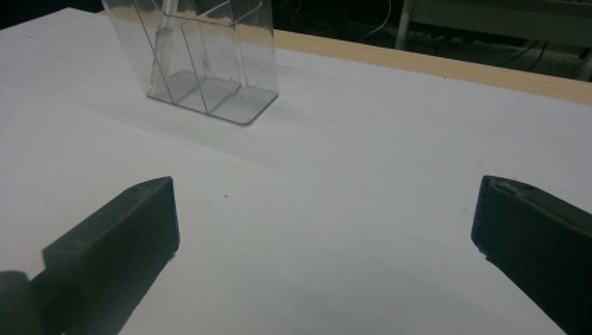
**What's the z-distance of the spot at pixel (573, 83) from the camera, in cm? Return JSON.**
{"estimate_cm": 34.1}

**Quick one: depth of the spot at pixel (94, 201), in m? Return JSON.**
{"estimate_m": 0.211}

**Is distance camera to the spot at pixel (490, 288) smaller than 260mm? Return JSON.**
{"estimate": true}

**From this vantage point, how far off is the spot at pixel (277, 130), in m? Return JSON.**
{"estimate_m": 0.259}

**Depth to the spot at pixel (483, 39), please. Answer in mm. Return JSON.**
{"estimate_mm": 1782}

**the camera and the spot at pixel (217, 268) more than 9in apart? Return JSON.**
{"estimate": false}

